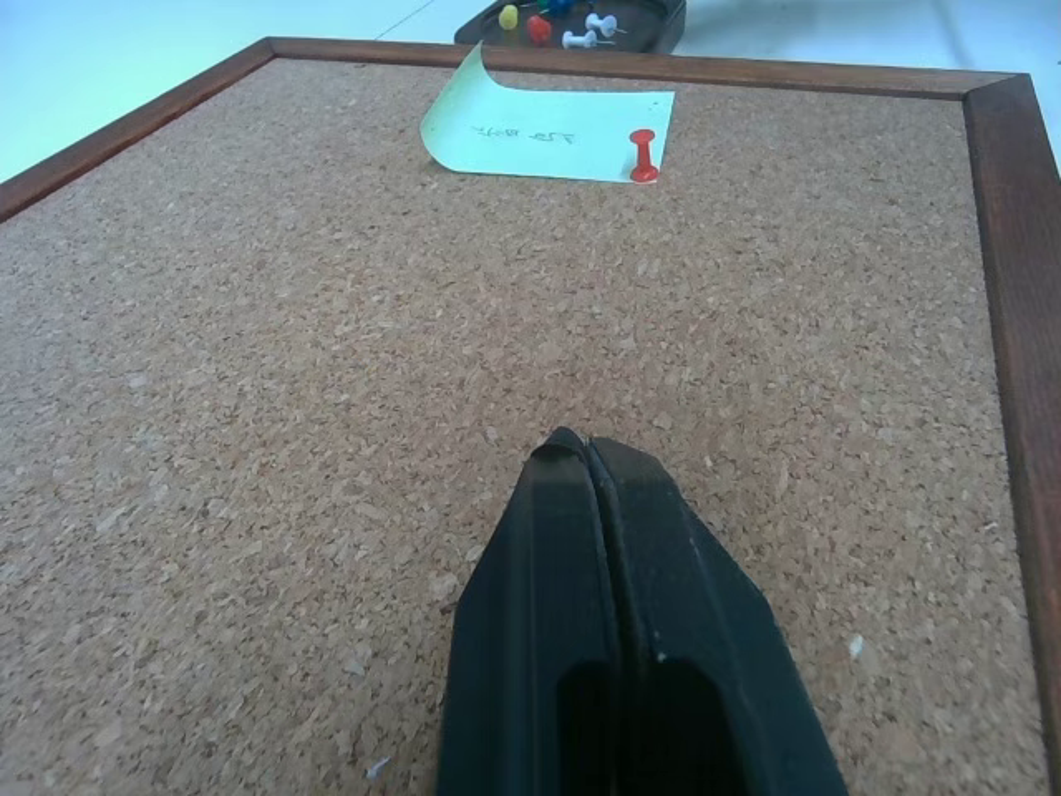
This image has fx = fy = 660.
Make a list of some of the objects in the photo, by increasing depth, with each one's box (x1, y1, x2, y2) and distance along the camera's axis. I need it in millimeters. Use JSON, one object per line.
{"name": "cork board", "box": [0, 61, 1046, 794], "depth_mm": 132}
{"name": "red push pin", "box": [630, 129, 658, 182], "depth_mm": 177}
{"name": "green paper note", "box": [421, 45, 675, 182], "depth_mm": 205}
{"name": "white push pin", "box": [562, 30, 598, 50], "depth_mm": 254}
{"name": "red push pin", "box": [526, 15, 552, 46], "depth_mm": 263}

